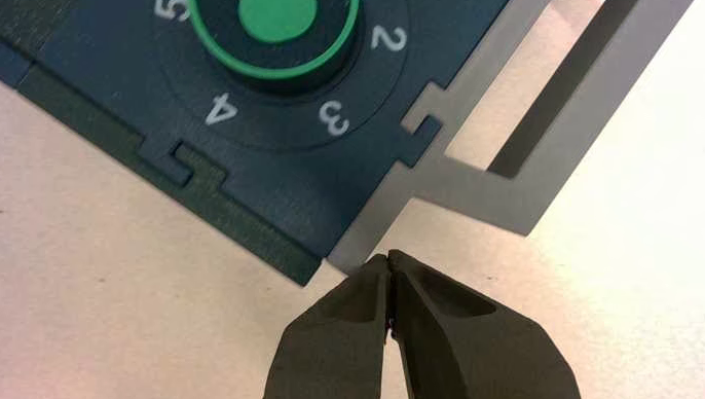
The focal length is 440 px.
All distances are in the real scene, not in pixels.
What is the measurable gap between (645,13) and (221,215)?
0.460ft

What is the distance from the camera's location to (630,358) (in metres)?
0.227

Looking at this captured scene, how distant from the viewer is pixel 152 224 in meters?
0.211

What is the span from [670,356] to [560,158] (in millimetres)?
172

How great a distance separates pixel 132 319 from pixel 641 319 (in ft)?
0.848

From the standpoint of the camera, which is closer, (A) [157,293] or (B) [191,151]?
(B) [191,151]

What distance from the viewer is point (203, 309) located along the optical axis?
0.214 metres

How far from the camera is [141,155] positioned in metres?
0.127

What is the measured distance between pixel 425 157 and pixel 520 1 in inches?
2.13

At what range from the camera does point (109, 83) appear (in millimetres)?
126

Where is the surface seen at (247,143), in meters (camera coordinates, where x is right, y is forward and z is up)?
(-0.031, 0.129, 0.017)

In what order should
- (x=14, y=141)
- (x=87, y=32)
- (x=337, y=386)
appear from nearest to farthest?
(x=337, y=386)
(x=87, y=32)
(x=14, y=141)

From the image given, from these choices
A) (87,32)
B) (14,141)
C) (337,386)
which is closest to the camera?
(337,386)

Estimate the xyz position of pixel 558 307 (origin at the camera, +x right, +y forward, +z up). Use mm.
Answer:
(106, 223, -56)

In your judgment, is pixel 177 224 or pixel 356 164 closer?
pixel 356 164

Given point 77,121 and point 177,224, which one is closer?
point 77,121

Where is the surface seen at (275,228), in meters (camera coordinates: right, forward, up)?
(-0.023, 0.131, -0.009)

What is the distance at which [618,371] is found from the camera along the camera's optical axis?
227mm

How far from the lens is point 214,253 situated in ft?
0.698

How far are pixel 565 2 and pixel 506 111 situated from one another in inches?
2.48

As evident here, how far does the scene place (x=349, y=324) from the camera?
3.37 inches

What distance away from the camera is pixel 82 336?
8.36 inches

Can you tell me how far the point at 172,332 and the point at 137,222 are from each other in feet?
0.183
